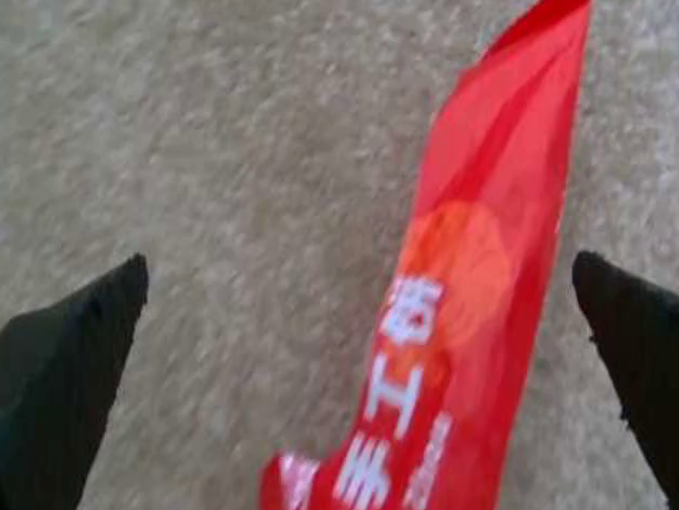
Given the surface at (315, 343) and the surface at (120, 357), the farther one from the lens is the surface at (315, 343).
